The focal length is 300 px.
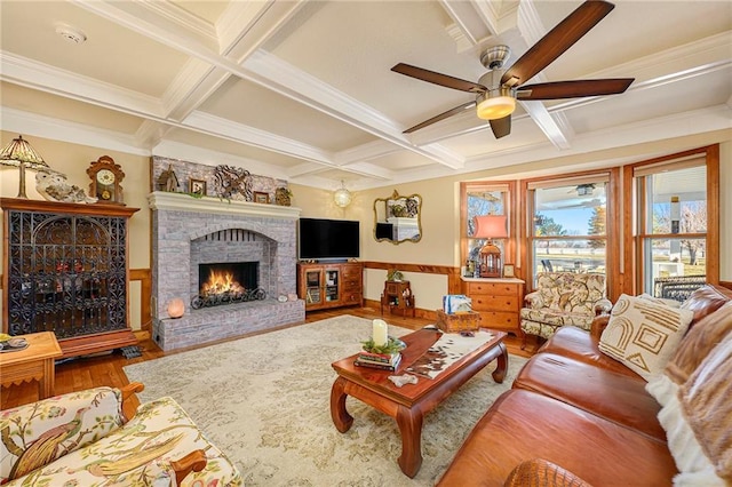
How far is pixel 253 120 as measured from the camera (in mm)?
3209

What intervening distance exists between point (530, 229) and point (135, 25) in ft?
15.4

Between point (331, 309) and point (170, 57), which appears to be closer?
point (170, 57)

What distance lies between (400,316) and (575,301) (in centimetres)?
255

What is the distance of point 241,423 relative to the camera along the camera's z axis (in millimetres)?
2059

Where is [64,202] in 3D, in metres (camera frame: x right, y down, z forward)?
(-2.89, -0.39, 2.89)

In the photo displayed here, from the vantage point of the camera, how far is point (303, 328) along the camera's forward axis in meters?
4.31

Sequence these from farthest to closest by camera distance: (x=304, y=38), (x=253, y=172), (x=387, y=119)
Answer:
1. (x=253, y=172)
2. (x=387, y=119)
3. (x=304, y=38)

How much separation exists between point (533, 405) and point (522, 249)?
3.40 metres

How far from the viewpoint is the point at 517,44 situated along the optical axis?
176 centimetres

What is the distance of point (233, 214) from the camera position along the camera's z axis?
4.36m

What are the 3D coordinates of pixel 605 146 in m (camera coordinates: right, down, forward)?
(2.71, -1.09, 3.41)

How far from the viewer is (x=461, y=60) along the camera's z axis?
2100mm

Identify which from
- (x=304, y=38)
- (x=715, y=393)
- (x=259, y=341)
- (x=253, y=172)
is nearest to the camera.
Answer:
(x=715, y=393)

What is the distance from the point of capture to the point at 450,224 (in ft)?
15.8

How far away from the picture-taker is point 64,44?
204 centimetres

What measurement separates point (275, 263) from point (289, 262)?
24cm

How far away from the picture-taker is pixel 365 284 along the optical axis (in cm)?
604

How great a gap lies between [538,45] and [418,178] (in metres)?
3.76

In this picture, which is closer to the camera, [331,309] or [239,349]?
[239,349]

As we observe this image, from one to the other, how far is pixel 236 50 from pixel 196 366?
2795mm

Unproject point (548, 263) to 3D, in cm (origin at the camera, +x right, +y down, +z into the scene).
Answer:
(261, 29, 431)

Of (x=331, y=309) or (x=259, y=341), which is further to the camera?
(x=331, y=309)
